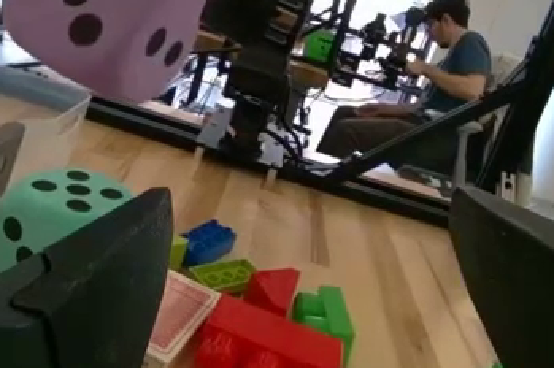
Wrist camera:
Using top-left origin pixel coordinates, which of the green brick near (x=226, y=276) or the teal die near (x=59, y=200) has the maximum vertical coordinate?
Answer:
the green brick
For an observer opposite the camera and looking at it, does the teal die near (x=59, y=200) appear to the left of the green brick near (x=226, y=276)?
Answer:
no
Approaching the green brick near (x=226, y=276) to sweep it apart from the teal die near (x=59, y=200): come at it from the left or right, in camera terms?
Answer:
left
